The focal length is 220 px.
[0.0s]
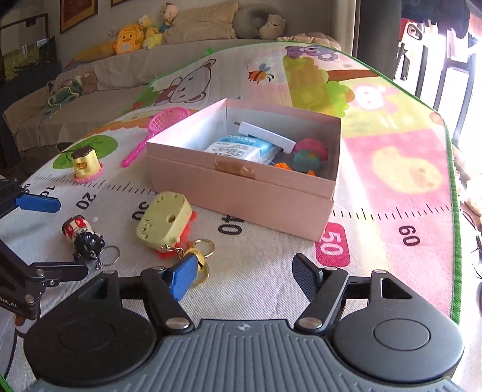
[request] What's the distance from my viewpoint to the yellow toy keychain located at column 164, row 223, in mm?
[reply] 185 mm.
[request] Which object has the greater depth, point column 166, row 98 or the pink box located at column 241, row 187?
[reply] Point column 166, row 98.
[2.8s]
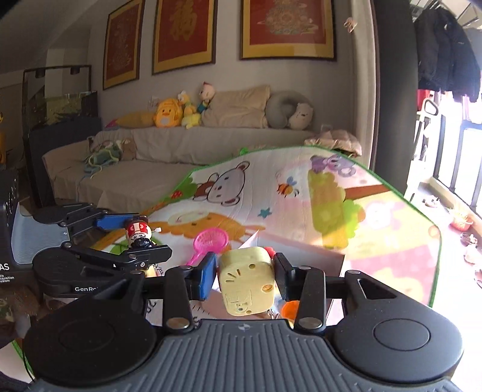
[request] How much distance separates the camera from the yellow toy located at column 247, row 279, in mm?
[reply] 119 mm.
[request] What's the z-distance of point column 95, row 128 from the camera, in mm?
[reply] 2106 mm.
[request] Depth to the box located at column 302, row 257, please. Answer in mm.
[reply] 447 mm.
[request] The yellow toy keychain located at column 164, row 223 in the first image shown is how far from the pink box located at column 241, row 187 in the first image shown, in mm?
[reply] 76 mm.
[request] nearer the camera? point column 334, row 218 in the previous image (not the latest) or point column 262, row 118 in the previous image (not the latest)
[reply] Point column 334, row 218 in the previous image (not the latest).
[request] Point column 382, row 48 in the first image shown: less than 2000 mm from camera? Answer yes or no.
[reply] Yes.
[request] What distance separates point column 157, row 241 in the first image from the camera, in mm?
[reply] 175 mm.
